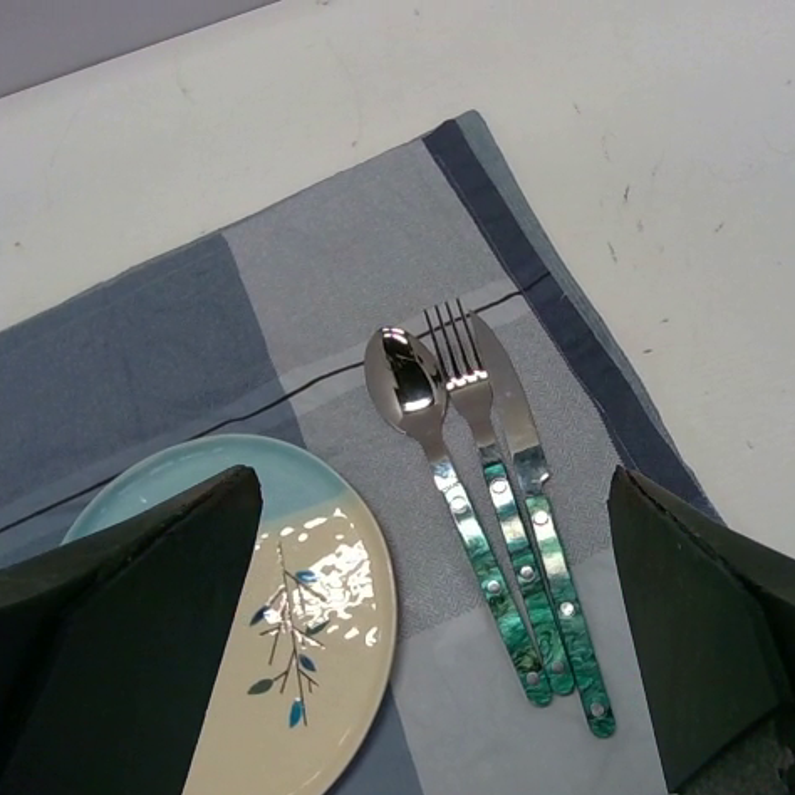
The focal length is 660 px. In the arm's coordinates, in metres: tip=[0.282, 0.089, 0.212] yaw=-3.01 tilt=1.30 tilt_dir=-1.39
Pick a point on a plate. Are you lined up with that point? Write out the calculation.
Plate: pixel (301, 683)
Spot straight below the gripper: (524, 599)
Error right in the image ≈ -0.113 m
Error up in the image ≈ -0.039 m
Image right, in the arm's axes = (cos(yaw), sin(yaw)) = (cos(-3.01), sin(-3.01)) = (-0.991, -0.131)
Image up, in the arm's axes = (-sin(yaw), cos(yaw)) = (0.131, -0.991)
Move = error right * image right + error up * image up = -0.113 * (-0.991, -0.131) + (-0.039) * (0.131, -0.991) = (0.107, 0.053) m
Target = tip + move = (0.282, 0.089) + (0.107, 0.053) = (0.389, 0.142) m
Distance to move = sqrt(0.107^2 + 0.053^2) = 0.119 m
Lined up (within 0.02 m)? 0.119 >= 0.02, so no
